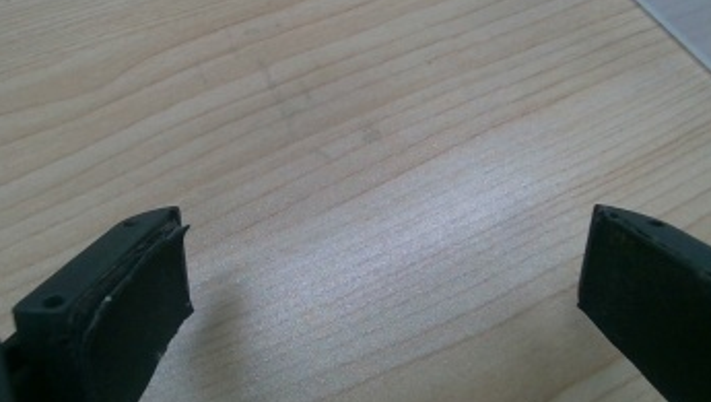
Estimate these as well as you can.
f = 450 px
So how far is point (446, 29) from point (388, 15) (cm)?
Somewhere around 2.1 cm.
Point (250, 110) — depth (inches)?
Around 5.5 in.
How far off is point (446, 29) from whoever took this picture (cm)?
I'd say 15.6 cm.
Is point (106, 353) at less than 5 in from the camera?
Yes.
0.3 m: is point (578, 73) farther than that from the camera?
No.
